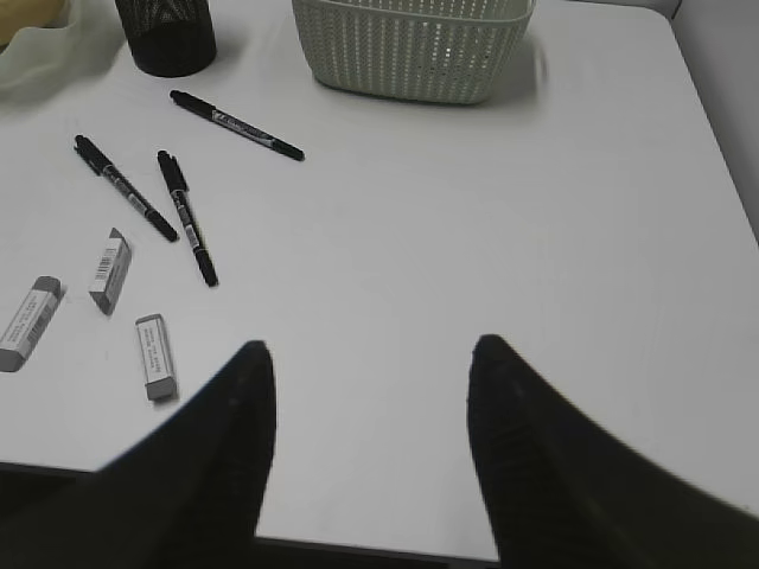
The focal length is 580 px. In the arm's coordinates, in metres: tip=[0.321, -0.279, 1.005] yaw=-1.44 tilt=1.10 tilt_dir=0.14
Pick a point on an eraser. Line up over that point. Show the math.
Eraser: pixel (25, 331)
Spot straight below the gripper: below the image
Offset right in the image ≈ -0.213 m
Offset up in the image ≈ 0.139 m
Image right, in the arm's axes = (cos(yaw), sin(yaw)) = (cos(-1.44), sin(-1.44)) = (0.130, -0.991)
Image up, in the arm's axes = (-sin(yaw), cos(yaw)) = (0.991, 0.130)
Move = offset right × image right + offset up × image up = -0.213 × (0.130, -0.991) + 0.139 × (0.991, 0.130) = (0.110, 0.229) m
Target = tip + move = (0.321, -0.279) + (0.110, 0.229) = (0.431, -0.050) m
Distance to move = √(0.110² + 0.229²) = 0.254 m
Lined up before the move (within 0.02 m)? 0.254 ≥ 0.02, so no
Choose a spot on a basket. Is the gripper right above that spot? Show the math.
Basket: pixel (418, 50)
Spot straight below the gripper: below the image
Offset right in the image ≈ 0.040 m
Offset up in the image ≈ 0.370 m
Image right, in the arm's axes = (cos(yaw), sin(yaw)) = (cos(-1.44), sin(-1.44)) = (0.130, -0.991)
Image up, in the arm's axes = (-sin(yaw), cos(yaw)) = (0.991, 0.130)
Move = offset right × image right + offset up × image up = 0.040 × (0.130, -0.991) + 0.370 × (0.991, 0.130) = (0.372, 0.008) m
Target = tip + move = (0.321, -0.279) + (0.372, 0.008) = (0.693, -0.271) m
Distance to move = √(0.372² + 0.008²) = 0.372 m
Lined up (within 0.02 m)? 0.372 ≥ 0.02, so no
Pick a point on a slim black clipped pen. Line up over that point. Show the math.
Slim black clipped pen: pixel (170, 166)
Spot straight below the gripper: below the image
Offset right in the image ≈ -0.155 m
Offset up in the image ≈ 0.288 m
Image right, in the arm's axes = (cos(yaw), sin(yaw)) = (cos(-1.44), sin(-1.44)) = (0.130, -0.991)
Image up, in the arm's axes = (-sin(yaw), cos(yaw)) = (0.991, 0.130)
Move = offset right × image right + offset up × image up = -0.155 × (0.130, -0.991) + 0.288 × (0.991, 0.130) = (0.265, 0.191) m
Target = tip + move = (0.321, -0.279) + (0.265, 0.191) = (0.586, -0.088) m
Distance to move = √(0.265² + 0.191²) = 0.327 m
Lined up before the move (within 0.02 m)? 0.327 ≥ 0.02, so no
